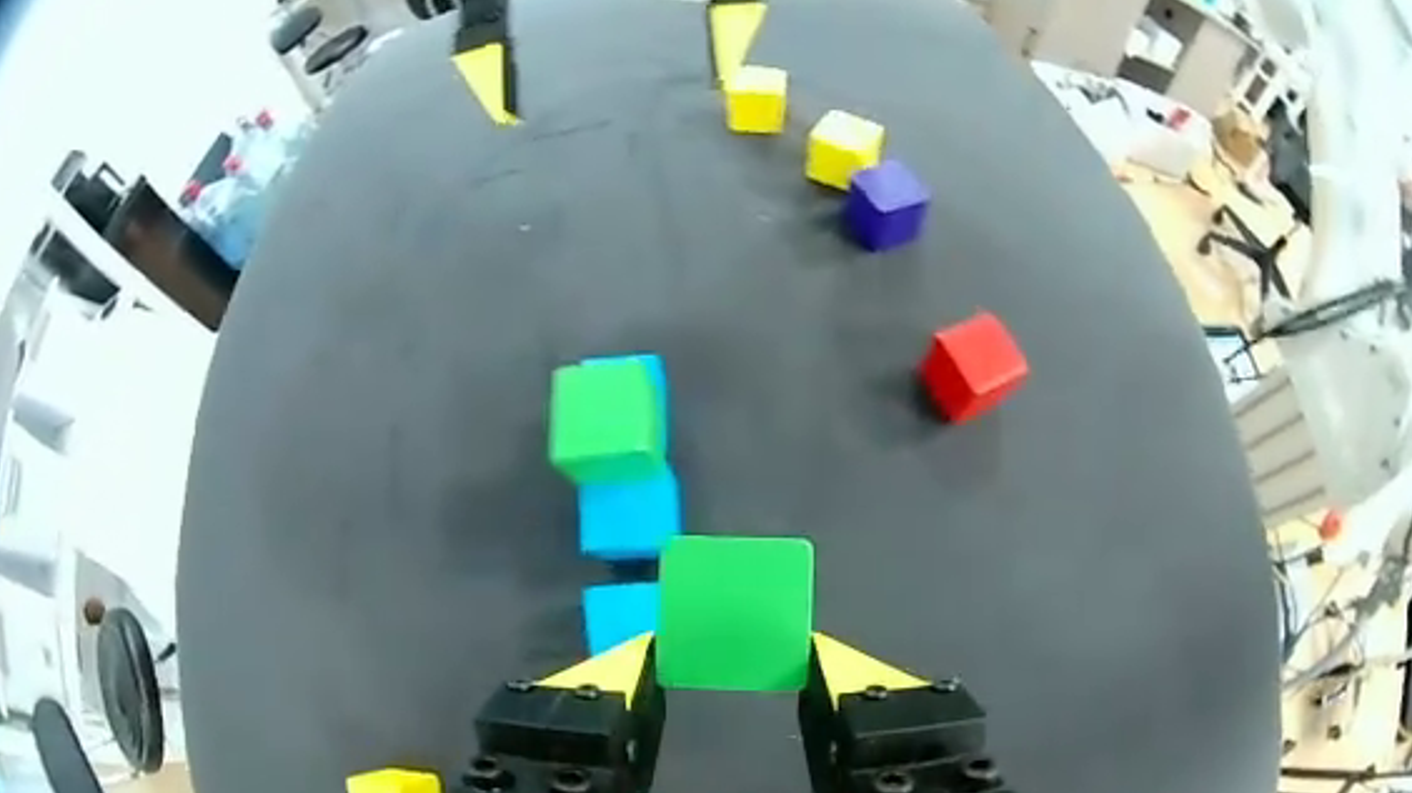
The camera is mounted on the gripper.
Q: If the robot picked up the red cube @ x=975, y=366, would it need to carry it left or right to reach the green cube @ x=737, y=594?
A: left
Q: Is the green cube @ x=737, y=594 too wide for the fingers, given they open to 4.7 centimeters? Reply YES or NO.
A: NO
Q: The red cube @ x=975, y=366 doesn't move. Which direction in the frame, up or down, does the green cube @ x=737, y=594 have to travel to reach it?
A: up
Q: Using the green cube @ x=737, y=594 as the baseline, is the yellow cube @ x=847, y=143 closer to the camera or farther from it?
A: farther
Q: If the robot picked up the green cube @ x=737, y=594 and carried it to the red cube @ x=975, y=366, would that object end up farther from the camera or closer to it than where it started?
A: farther
